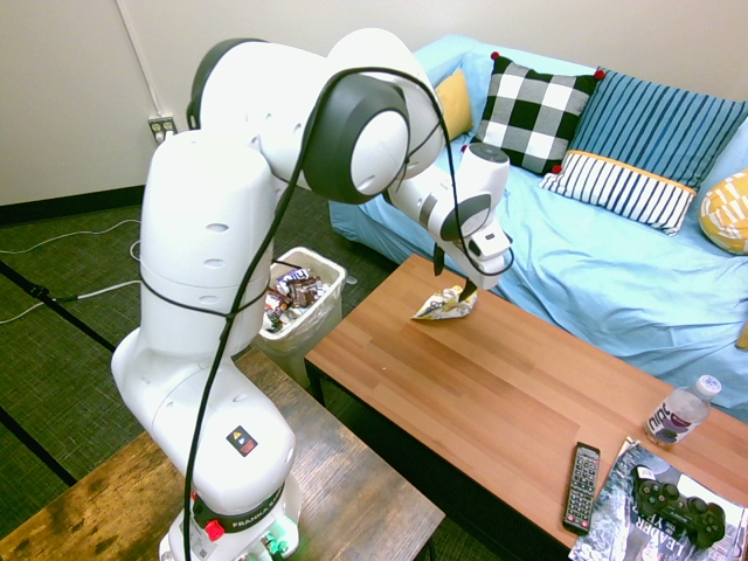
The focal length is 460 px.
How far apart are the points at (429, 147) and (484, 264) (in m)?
0.36
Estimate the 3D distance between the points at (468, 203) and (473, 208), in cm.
1.3
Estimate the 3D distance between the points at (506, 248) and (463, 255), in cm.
9.1
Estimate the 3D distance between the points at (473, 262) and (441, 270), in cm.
15.3
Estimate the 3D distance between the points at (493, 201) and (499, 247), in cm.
8.9
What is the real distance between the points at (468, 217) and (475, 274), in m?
0.19
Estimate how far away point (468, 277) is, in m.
0.92
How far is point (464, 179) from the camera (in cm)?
73.3
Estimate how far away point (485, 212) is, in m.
0.75
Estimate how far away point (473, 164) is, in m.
0.74
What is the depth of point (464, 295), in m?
0.96
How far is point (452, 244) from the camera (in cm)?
91.8
